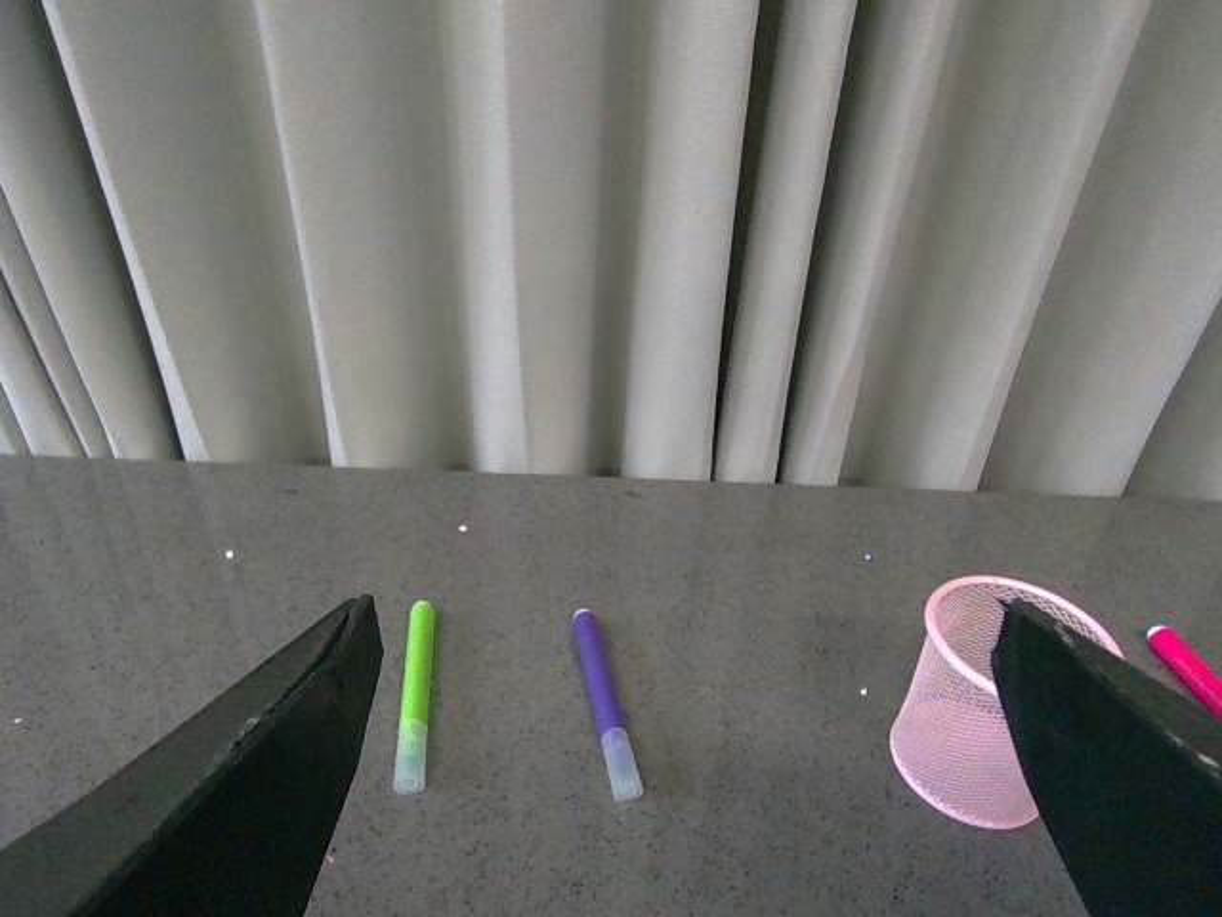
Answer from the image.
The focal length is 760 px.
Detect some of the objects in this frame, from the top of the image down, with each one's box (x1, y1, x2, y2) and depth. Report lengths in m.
- gray curtain: [0, 0, 1222, 499]; 0.575 m
- green marker: [393, 602, 435, 795]; 0.393 m
- purple marker: [573, 609, 643, 802]; 0.429 m
- pink marker: [1146, 625, 1222, 718]; 0.507 m

